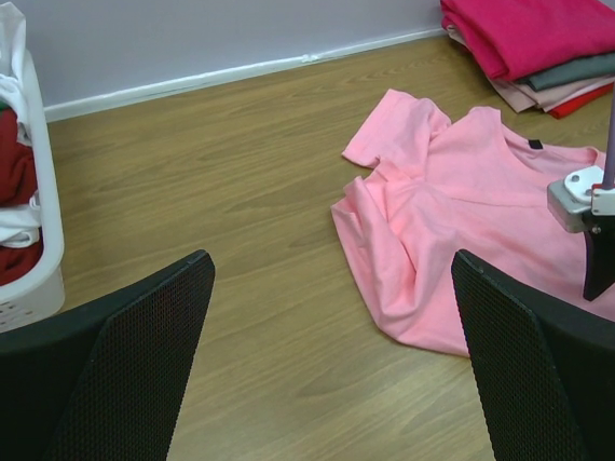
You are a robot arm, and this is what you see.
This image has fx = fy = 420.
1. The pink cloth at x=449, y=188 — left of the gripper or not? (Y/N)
N
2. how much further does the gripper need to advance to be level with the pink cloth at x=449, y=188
11.1 inches.
